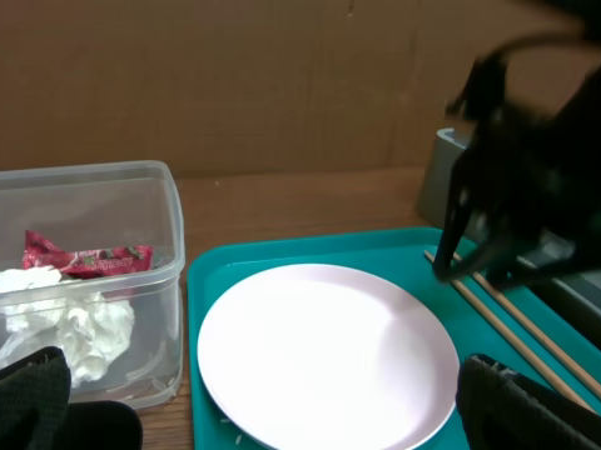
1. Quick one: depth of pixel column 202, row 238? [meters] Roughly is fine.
0.45
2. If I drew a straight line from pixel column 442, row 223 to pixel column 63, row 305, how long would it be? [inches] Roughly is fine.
16
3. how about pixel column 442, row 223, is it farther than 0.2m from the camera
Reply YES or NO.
YES.
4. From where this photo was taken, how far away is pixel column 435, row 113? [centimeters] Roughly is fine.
64
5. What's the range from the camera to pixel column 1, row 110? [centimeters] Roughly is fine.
50
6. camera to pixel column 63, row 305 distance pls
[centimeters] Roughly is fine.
21
